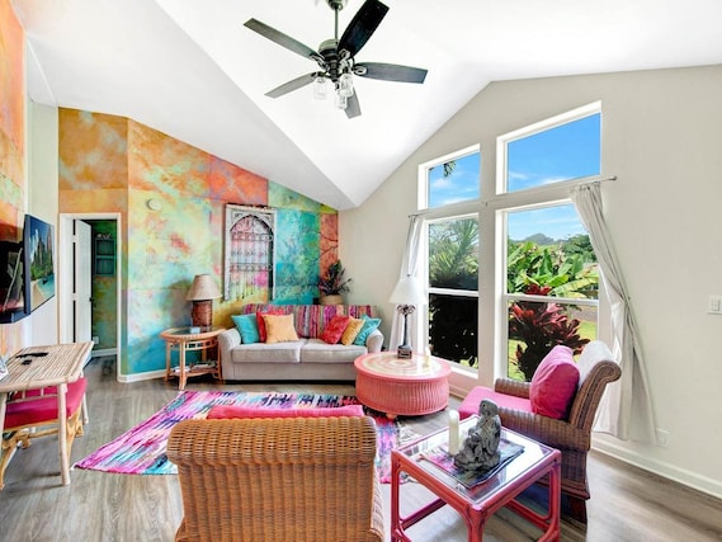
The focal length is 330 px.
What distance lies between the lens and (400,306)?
4107mm

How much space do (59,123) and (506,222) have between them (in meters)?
5.20

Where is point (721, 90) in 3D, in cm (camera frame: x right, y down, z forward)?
(218, -109, 206)

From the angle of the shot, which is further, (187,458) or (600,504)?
(600,504)

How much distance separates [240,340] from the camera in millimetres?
4114

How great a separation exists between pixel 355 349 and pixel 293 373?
0.79 metres

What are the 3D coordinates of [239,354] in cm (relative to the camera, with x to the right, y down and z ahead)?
(-143, 98, 386)

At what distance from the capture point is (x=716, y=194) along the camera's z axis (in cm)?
208

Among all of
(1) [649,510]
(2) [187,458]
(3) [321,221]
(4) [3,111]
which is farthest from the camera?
(3) [321,221]

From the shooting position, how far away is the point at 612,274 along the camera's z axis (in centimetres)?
244

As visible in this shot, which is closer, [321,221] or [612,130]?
[612,130]

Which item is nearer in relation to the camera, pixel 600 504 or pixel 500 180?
pixel 600 504

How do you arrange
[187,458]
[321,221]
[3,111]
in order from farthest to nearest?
[321,221], [3,111], [187,458]

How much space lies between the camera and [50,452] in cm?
246

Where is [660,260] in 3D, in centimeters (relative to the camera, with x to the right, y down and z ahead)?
(202, -7, 229)

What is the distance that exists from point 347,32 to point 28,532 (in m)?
3.12

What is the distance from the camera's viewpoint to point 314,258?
17.6 feet

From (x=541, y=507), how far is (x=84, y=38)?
189 inches

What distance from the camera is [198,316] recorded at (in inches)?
165

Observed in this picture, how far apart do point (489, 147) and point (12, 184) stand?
13.4ft

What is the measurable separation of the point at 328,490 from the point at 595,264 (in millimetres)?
2626

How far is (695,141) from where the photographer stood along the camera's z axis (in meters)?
2.14

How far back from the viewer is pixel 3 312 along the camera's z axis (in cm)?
217
